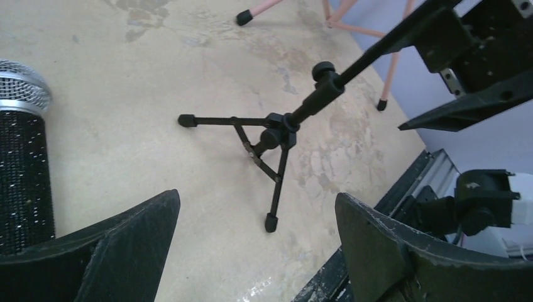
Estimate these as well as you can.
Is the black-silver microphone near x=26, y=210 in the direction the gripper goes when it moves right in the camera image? no
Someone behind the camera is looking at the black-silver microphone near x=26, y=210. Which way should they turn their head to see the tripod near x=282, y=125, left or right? right
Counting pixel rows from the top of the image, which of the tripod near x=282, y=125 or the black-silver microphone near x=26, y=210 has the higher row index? the black-silver microphone
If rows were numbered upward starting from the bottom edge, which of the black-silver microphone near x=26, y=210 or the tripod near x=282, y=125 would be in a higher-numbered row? the tripod
